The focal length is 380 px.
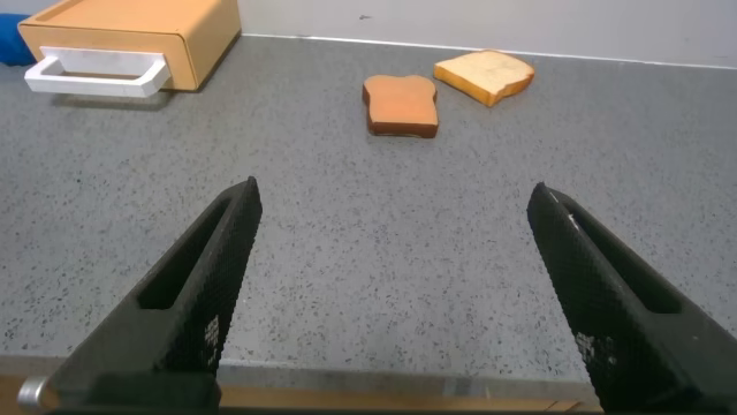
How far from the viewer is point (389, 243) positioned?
33.2cm

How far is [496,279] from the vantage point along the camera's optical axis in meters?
0.31

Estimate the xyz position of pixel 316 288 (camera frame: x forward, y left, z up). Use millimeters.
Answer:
(296, 39, -61)

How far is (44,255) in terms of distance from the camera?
0.30 m

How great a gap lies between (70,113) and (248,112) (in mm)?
212

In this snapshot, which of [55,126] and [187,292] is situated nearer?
[187,292]

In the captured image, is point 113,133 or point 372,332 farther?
point 113,133

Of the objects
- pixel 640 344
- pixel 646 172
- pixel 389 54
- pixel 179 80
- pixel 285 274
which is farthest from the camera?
pixel 389 54

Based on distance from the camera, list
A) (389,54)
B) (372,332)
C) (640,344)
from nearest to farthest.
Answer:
(640,344), (372,332), (389,54)

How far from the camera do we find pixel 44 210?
0.34 metres

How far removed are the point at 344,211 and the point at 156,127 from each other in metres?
0.26

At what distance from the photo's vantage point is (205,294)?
8.0 cm

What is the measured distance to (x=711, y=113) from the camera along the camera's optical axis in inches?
20.91

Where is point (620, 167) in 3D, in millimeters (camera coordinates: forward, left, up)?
(430, -295, 51)

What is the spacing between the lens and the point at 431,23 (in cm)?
61.8

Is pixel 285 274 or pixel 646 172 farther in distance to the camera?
pixel 646 172

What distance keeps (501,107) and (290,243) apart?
353 millimetres

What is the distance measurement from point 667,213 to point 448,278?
255 millimetres

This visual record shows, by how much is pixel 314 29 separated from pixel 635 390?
2.204 ft

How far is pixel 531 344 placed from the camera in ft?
0.90

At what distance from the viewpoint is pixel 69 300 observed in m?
0.28

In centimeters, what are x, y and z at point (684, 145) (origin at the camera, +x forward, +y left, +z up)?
(46.8, -40.3, 8.3)
